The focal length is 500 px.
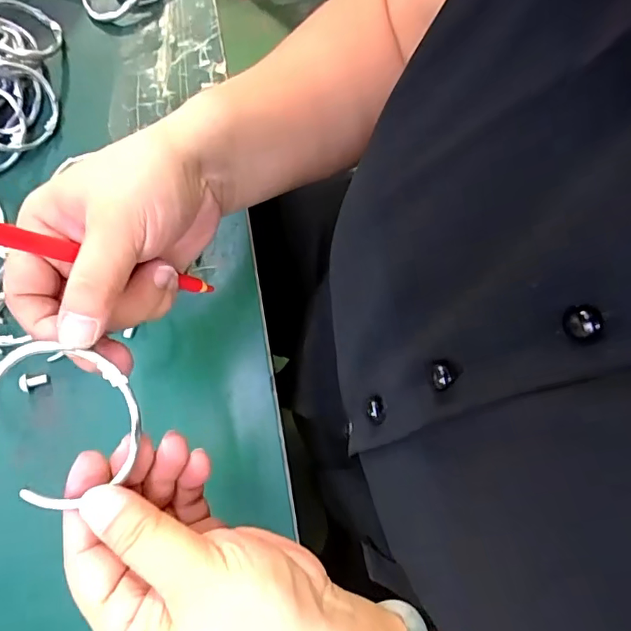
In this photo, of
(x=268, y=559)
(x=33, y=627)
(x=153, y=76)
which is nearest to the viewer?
(x=268, y=559)

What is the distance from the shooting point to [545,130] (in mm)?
174

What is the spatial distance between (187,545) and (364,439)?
3.51 inches

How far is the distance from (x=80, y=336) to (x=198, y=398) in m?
0.249

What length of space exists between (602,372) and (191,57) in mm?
374

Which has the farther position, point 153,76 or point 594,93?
point 153,76

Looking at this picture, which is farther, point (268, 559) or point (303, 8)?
point (303, 8)

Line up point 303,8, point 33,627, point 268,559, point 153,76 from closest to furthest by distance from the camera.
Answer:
point 268,559
point 33,627
point 153,76
point 303,8

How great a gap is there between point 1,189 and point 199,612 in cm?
34.2

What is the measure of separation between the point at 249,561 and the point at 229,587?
11 mm

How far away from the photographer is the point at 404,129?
22.4 cm

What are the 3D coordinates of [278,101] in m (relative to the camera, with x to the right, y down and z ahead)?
(-0.021, -0.113, 0.266)

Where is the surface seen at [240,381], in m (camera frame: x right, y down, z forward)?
(-0.072, 0.063, 0.459)

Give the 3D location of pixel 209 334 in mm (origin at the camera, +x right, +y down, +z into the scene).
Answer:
(-98, 18, 444)

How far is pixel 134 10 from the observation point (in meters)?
0.398

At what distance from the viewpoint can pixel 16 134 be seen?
14.44 inches

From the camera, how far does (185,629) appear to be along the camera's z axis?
0.550 ft

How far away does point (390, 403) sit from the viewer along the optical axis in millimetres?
211

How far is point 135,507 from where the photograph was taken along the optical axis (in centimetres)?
18.3

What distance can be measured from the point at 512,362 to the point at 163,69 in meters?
0.353

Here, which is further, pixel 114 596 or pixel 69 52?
pixel 69 52

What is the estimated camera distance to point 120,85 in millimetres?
398

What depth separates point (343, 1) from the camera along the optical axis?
1.067 feet
